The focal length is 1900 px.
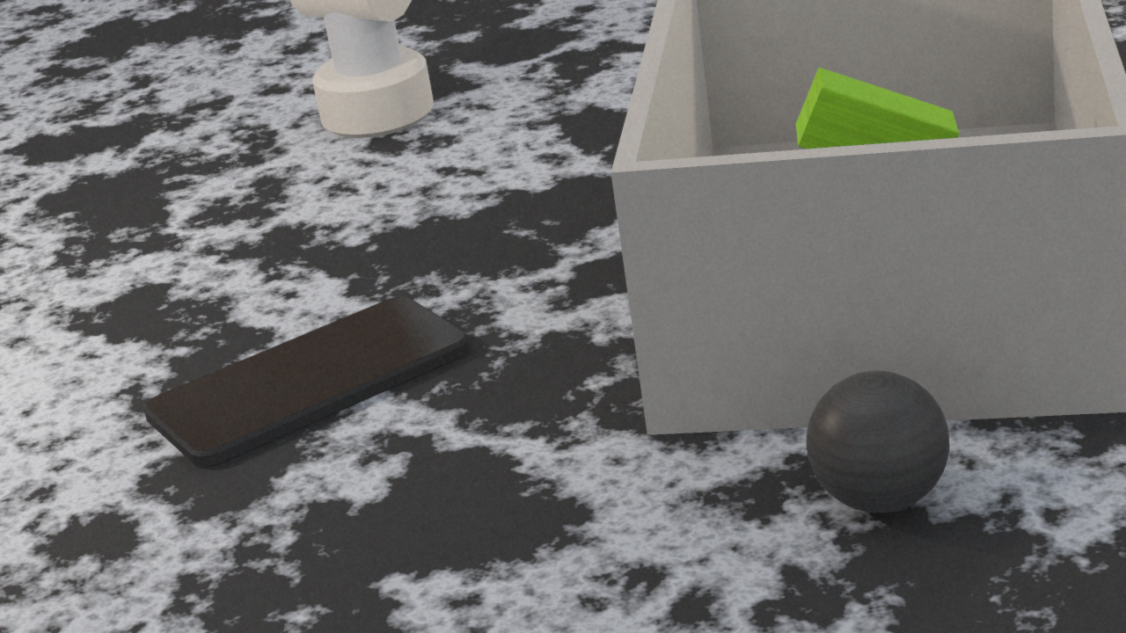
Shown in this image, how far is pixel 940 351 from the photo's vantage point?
0.755 metres

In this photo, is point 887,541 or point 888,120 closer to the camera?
point 887,541

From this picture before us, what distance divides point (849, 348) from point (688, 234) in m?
0.081

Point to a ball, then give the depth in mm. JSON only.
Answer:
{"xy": [878, 441], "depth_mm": 687}

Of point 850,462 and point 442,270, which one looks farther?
point 442,270

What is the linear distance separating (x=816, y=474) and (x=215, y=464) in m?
0.267

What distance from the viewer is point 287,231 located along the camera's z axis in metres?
1.029

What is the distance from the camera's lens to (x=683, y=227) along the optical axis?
2.441 ft

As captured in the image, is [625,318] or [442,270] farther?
[442,270]

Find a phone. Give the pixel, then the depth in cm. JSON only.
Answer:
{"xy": [303, 380], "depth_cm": 85.9}

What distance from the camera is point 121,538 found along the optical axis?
778 millimetres

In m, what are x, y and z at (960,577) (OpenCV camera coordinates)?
(0.142, 0.093, 0.677)

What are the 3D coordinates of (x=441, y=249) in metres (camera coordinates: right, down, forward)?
(-0.063, -0.035, 0.982)

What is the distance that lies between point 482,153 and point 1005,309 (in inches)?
16.54

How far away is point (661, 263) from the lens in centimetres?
75.3

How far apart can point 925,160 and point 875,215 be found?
0.097 ft

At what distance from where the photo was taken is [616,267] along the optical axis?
0.935 metres

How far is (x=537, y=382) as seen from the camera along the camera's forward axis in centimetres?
84.4

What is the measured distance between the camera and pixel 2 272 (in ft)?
3.394
